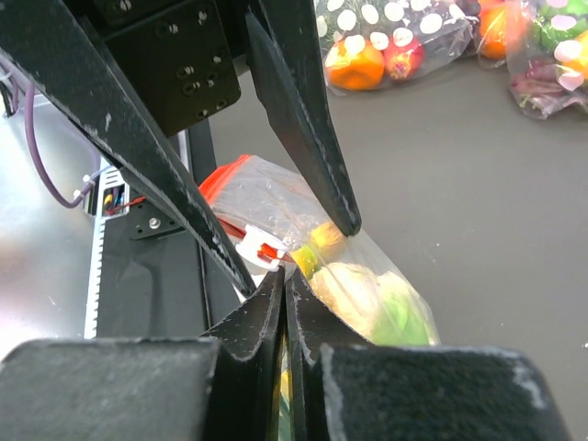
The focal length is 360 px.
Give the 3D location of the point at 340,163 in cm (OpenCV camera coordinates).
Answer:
(1.5, -1.9, 11.7)

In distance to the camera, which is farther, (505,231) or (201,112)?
(505,231)

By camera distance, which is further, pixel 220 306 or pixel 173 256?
pixel 173 256

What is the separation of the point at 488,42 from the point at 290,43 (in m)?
0.558

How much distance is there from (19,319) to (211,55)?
0.420 meters

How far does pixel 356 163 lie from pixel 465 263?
0.186 metres

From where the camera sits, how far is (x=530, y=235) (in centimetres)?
39.1

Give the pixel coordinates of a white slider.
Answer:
(257, 249)

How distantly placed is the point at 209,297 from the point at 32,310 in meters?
0.204

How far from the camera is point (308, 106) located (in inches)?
4.30

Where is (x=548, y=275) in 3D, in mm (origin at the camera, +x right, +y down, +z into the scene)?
(259, 53, 363)

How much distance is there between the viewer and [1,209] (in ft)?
1.649

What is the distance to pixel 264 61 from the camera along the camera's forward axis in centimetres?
11.7

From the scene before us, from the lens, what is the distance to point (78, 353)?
33mm

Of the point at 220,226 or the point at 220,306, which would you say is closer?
the point at 220,226

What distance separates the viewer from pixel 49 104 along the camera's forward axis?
0.639m

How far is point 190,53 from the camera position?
0.127 m

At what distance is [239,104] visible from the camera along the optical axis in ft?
1.905
